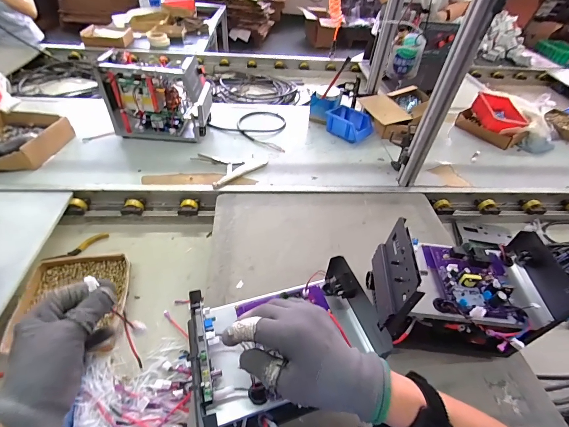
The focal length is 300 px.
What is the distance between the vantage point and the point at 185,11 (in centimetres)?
189.9

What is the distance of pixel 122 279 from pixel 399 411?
2.028 feet

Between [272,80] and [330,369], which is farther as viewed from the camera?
[272,80]

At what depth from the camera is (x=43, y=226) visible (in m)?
0.69

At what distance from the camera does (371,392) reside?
0.857ft

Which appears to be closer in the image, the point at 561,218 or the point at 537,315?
the point at 537,315

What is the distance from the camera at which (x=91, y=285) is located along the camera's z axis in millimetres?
320

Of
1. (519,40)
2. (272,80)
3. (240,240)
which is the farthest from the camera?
(519,40)

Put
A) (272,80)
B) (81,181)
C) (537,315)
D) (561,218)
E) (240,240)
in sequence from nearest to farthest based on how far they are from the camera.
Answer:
1. (537,315)
2. (240,240)
3. (81,181)
4. (561,218)
5. (272,80)

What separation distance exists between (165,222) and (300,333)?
642 millimetres

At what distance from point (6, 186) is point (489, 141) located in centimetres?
156.3

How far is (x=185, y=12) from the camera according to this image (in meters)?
1.90

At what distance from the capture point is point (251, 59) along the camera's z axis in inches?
66.44

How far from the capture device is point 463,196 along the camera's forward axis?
0.95 meters

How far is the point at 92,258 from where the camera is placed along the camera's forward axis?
692 millimetres

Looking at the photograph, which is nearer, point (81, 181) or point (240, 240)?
point (240, 240)

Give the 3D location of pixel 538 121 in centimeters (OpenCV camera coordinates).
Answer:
(94.9, -34.3, 112.4)

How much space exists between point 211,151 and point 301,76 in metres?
0.99

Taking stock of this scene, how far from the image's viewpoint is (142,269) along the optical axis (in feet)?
2.41

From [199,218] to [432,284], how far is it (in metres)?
0.59

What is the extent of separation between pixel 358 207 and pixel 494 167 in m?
0.69

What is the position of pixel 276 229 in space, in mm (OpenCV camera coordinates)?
(-20, 41, 747)

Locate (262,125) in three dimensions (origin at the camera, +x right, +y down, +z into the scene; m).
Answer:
(-0.083, -0.325, 1.100)
